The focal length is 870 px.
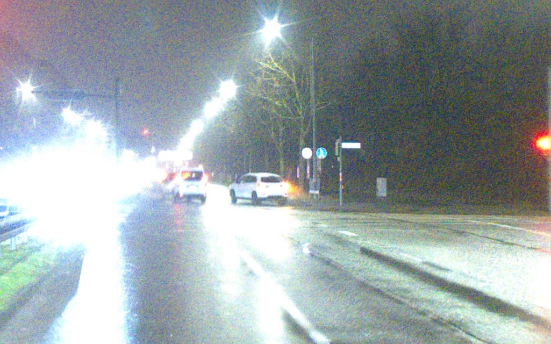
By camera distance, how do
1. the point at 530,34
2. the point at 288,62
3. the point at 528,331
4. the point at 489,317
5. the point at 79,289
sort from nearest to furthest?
1. the point at 528,331
2. the point at 489,317
3. the point at 79,289
4. the point at 530,34
5. the point at 288,62

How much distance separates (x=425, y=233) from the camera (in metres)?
22.7

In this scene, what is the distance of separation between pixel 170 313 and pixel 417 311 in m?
2.91

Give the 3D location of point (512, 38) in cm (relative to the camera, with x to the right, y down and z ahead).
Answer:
(1455, -784, 5531)

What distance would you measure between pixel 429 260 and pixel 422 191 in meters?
41.3

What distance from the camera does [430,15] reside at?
8107 cm

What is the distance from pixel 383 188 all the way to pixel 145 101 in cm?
1869

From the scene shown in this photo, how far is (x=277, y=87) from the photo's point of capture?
2210 inches

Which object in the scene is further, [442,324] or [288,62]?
[288,62]

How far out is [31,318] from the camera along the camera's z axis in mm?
9302

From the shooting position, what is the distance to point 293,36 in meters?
58.3

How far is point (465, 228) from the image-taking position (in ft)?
79.0

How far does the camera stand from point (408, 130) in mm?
73373

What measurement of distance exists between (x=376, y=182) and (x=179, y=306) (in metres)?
52.6

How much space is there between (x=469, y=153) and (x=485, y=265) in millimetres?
44349

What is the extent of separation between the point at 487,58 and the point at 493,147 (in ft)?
17.8

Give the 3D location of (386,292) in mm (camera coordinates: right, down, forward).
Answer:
(1507, 1570, 12033)

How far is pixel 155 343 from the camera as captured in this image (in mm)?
8158

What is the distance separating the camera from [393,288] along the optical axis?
12399 millimetres

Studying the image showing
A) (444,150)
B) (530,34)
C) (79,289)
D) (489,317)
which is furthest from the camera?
(444,150)

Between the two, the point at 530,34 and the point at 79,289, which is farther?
the point at 530,34

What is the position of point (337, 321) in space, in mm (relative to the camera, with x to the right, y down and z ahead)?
(675, 1566, 9614)
